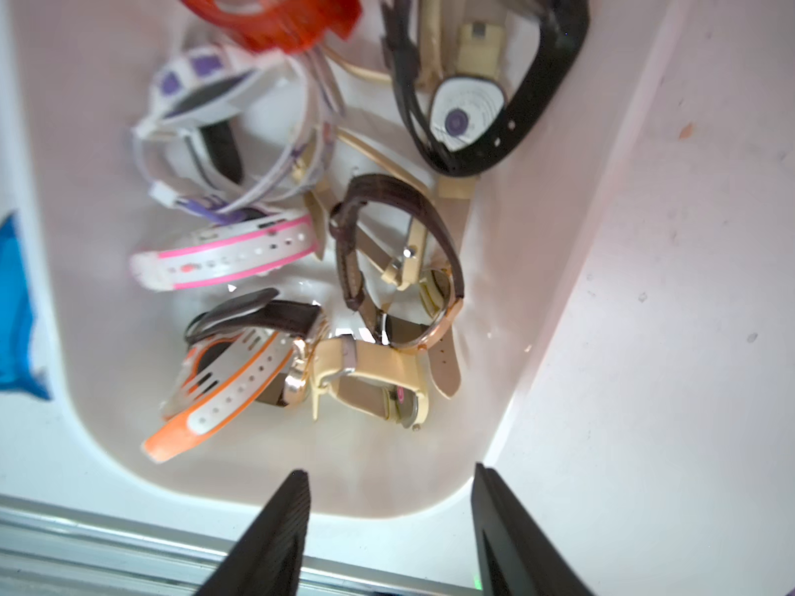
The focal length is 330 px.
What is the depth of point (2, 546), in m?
0.23
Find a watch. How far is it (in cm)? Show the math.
Position in the image: (224, 253)
Endpoints: (143, 285), (312, 219)
Apparent span = sqrt((312 - 143)**2 + (285 - 219)**2) = 181 px
Physical span ~ 6.8 cm
Distance = focal length * physical span / apparent span = 330 * 6.8 / 181 = 12.4 cm
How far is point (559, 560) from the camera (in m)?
0.07
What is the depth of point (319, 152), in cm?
12.3
